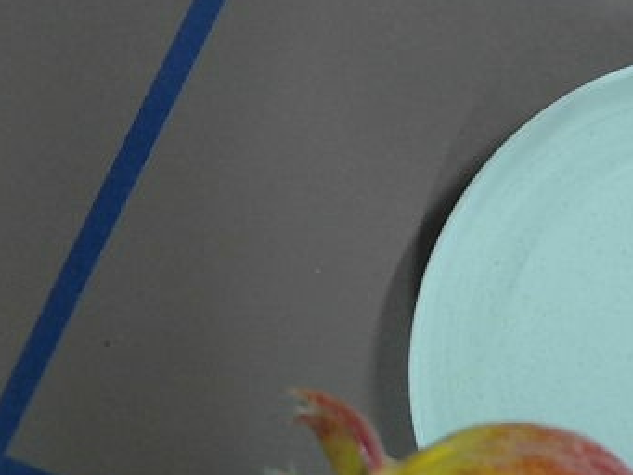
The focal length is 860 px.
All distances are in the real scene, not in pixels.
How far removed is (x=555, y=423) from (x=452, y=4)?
16.8cm

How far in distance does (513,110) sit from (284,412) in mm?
146

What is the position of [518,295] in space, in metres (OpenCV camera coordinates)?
(0.078, 0.023, 0.326)

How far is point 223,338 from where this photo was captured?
33.6 centimetres

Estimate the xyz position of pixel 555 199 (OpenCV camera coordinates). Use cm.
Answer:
(9.1, -1.4, 31.9)

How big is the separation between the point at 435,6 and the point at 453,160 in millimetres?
59

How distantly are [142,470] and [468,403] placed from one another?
0.414 feet

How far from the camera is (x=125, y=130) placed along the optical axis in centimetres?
32.5

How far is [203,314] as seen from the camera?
1.098 feet

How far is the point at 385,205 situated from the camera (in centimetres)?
32.9

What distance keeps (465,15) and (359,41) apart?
4.2 cm

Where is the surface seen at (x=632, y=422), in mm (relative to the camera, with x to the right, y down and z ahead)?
(125, 74, 333)

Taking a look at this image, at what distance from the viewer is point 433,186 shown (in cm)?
32.8

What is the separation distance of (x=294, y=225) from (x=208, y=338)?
0.175 feet

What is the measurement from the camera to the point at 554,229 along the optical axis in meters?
0.322

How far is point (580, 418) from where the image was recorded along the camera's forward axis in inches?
13.07

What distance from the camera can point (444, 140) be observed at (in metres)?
0.325

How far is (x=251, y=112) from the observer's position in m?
0.323
